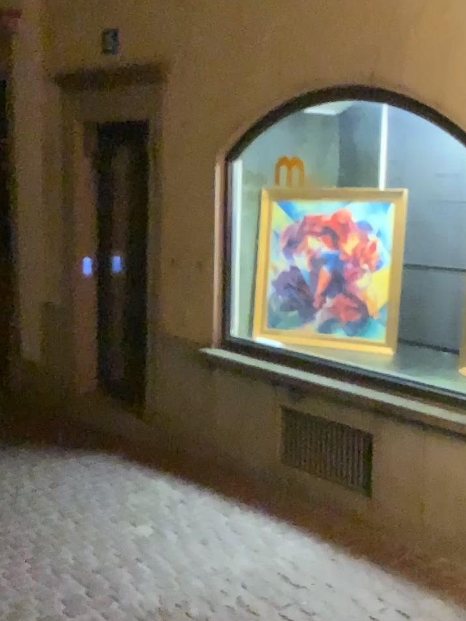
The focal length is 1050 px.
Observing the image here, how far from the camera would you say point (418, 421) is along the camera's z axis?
15.9 feet

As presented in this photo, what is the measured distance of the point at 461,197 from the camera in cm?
485

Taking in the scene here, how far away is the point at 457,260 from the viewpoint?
16.0 ft

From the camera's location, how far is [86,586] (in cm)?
440
